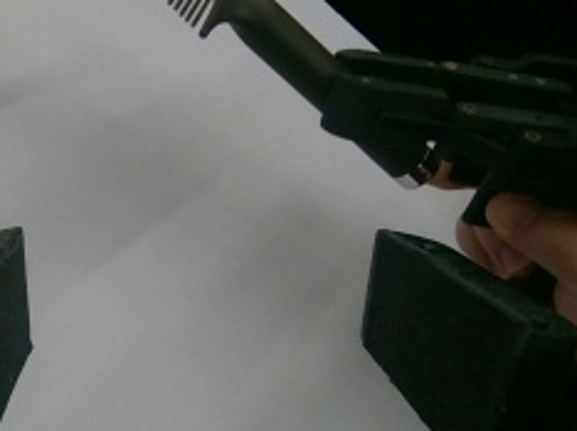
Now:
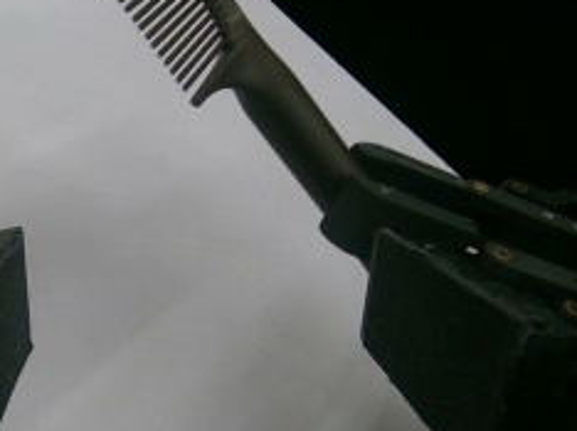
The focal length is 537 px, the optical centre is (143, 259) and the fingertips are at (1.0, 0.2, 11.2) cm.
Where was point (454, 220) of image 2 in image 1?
[427, 91]
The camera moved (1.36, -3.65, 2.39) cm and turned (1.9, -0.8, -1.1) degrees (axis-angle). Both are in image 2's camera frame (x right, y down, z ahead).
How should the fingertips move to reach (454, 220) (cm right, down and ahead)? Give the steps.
Same point in image 1: (427, 91)
Lens distortion: small
Corrected for the turn = (427, 91) rotated by (-1.9, 0.8, 1.1) degrees = (437, 115)
Disparity in y = 115 - 220 = -105 px
Pixels from centre = 115 - 259 = -144 px
Depth = (focal length × move down - pixels from centre × move ahead) / disparity = (537 × (-3.65) - (-144) × 2.39) / (-105) = (-1960.05 - (-344.16)) / (-105) = -1615.89 / (-105) = 15.4 cm
Right of the camera = (x - centre x) × depth / focal length = (454 - 143) × 15.4 / 537 = 8.9 cm
Down from the camera = (y - centre y) × depth / focal length = (220 - 259) × 15.4 / 537 = -1.1 cm
From the fingertips = (right, down, depth) - fingertips = (8.9, -1.1, 15.4) - (1.0, 0.2, 11.2) = (7.9, -1.3, 4.2) cm
Between the fingers? no
